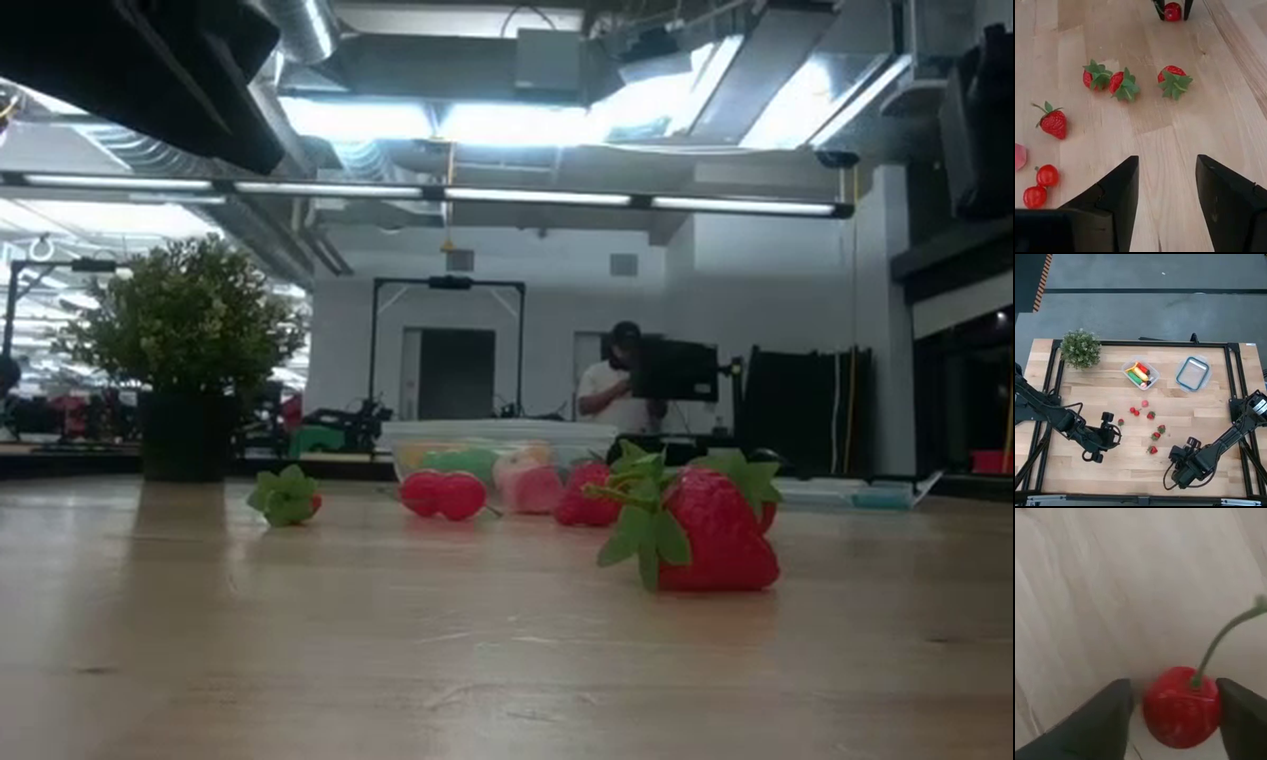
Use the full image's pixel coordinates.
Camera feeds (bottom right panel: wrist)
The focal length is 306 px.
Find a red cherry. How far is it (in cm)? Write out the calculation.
Location: (1181, 710)
Edge pixels: (1181, 667), (1181, 748)
Apparent span = 748 - 667 = 81 px
Actual span ≈ 2.6 cm
Distance = focal length · actual span / apparent span = 306 · 2.6 / 81 = 9.8 cm
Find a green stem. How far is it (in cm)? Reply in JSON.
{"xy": [1215, 643], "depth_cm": 11.0}
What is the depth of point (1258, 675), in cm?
11.2
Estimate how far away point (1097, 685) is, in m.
0.11
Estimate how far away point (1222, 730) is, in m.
0.11
